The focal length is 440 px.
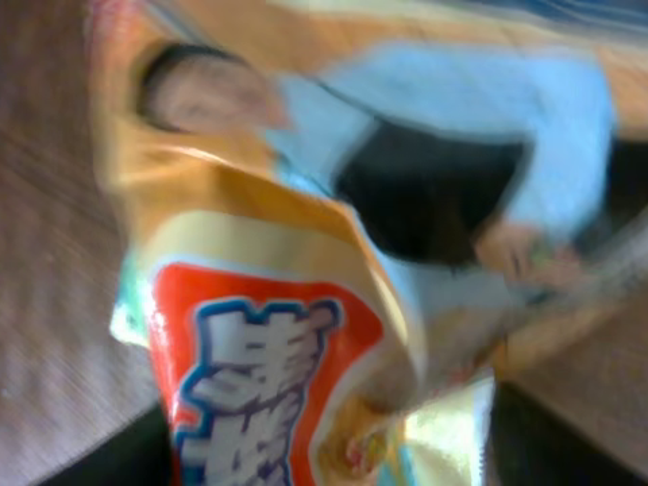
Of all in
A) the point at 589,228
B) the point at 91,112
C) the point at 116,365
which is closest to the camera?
the point at 589,228

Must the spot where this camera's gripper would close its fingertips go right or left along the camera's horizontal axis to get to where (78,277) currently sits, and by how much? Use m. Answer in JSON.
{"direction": "left", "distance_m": 0.118}

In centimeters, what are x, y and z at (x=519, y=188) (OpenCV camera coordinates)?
(5.9, -1.7, 12.9)

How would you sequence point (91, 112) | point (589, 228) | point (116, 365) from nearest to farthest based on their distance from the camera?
point (589, 228)
point (116, 365)
point (91, 112)

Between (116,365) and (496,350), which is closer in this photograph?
(496,350)

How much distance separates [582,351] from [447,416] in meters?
0.04

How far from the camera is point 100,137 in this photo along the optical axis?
211mm

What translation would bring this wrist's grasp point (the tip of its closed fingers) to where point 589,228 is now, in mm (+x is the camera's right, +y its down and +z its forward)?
(71, -39, 26)

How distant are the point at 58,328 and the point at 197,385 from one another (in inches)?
6.88

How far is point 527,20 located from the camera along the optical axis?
0.13 meters

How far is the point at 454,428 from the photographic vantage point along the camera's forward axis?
0.415 ft

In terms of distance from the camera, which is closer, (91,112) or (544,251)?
(544,251)

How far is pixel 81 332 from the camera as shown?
20.4 centimetres

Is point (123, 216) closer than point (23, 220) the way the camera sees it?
Yes

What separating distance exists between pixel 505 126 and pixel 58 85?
0.713 ft

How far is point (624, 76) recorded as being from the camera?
12.1 cm

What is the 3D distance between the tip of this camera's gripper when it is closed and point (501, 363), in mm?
58

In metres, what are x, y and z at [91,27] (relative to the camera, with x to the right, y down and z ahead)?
(-0.115, -0.107, 0.221)

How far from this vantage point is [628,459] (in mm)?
113

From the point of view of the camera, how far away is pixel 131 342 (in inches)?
7.51

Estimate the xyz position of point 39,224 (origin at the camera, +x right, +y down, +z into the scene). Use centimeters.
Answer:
(-14.0, -0.9, 22.3)

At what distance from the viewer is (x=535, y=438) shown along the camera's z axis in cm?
6.9

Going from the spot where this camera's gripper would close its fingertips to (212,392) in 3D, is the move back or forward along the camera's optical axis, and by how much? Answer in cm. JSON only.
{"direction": "back", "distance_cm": 2.3}

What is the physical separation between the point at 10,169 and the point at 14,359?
0.10 m

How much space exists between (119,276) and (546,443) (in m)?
0.18

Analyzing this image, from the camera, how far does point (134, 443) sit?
0.07m
